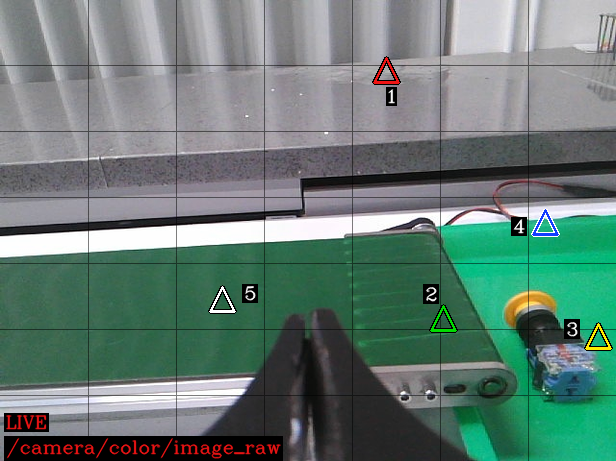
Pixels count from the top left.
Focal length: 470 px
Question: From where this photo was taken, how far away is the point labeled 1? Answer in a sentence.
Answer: The range from the camera to the point labeled 1 is 0.974 m.

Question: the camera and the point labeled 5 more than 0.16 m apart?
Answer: Yep

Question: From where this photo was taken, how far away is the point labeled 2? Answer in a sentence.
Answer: The point labeled 2 has a depth from the camera of 0.295 m.

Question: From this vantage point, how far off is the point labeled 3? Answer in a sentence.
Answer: The camera is separated from the point labeled 3 by 0.373 m.

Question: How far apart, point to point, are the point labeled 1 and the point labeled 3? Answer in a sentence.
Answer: Going straight from the point labeled 1 to the point labeled 3 covers 0.723 m.

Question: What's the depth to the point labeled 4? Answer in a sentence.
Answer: The estimated depth of the point labeled 4 from the camera is 0.471 m.

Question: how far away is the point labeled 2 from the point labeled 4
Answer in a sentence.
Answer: The actual distance between the point labeled 4 and the point labeled 2 is close to 0.239 m.

